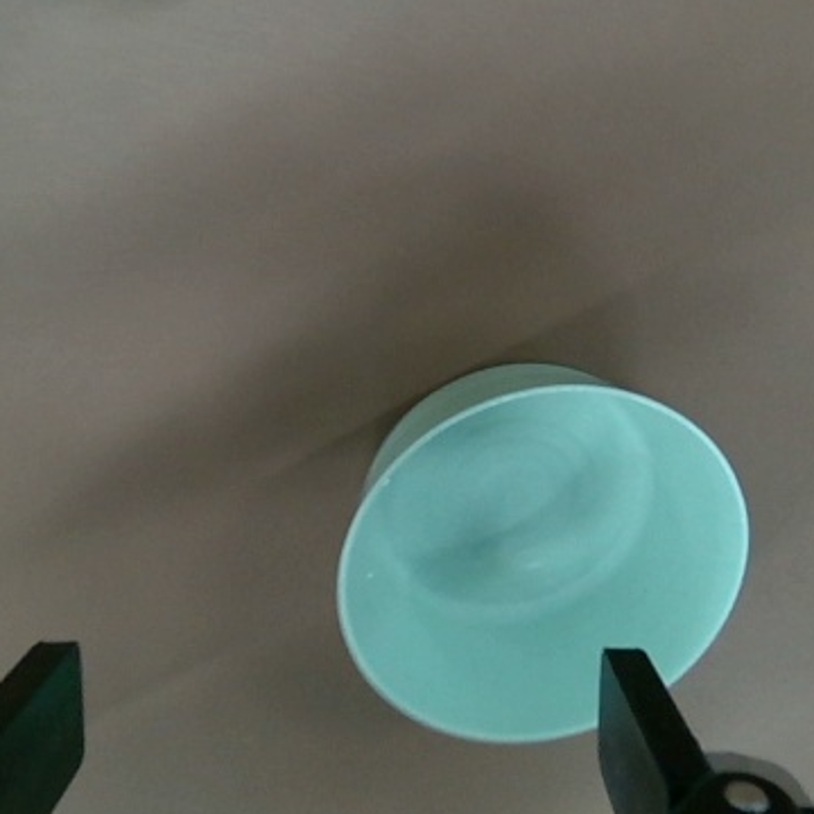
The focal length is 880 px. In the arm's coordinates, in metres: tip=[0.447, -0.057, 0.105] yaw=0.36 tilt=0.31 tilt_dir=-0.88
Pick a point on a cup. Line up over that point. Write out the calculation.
Cup: at (546, 523)
Going straight down, the gripper lands at: (326, 394)
Gap right in the image ≈ 0.071 m
Gap up in the image ≈ -0.052 m
Image right, in the arm's axes = (cos(yaw), sin(yaw)) = (cos(0.36), sin(0.36)) = (0.936, 0.352)
Image up, in the arm's axes = (-sin(yaw), cos(yaw)) = (-0.352, 0.936)
Move = gap right × image right + gap up × image up = 0.071 × (0.936, 0.352) + (-0.052) × (-0.352, 0.936) = (0.085, -0.024) m
Target = tip + move = (0.447, -0.057) + (0.085, -0.024) = (0.532, -0.081) m
Distance to move = √(0.085² + (-0.024)²) = 0.088 m
Lined up before moving (within 0.02 m)? 0.088 ≥ 0.02, so no
